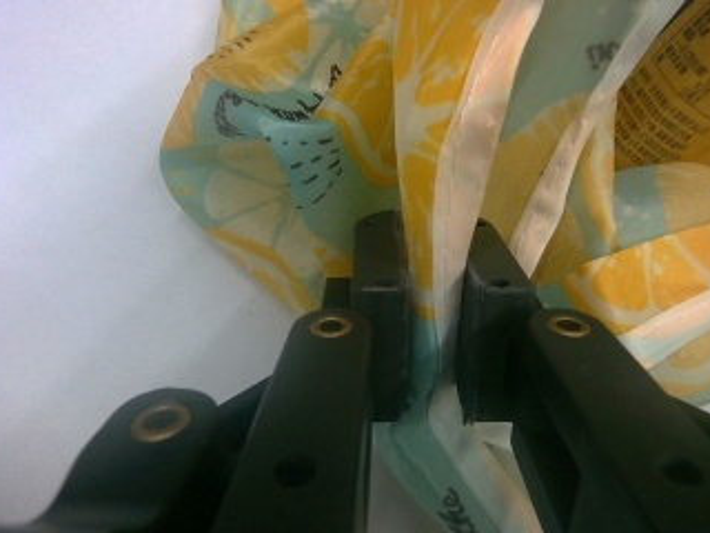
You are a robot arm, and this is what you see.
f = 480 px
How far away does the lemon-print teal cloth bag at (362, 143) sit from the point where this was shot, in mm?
The distance between the lens and the lemon-print teal cloth bag at (362, 143) is 92 mm.
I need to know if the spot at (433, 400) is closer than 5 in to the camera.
Yes
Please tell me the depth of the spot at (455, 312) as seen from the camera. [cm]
The camera sees the spot at (455, 312) at a depth of 8.1 cm.
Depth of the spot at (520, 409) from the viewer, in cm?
Seen from the camera, the spot at (520, 409) lies at a depth of 7.5 cm.
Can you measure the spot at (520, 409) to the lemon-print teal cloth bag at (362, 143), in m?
The Euclidean distance from the spot at (520, 409) to the lemon-print teal cloth bag at (362, 143) measures 0.055 m.
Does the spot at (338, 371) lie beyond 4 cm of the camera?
Yes
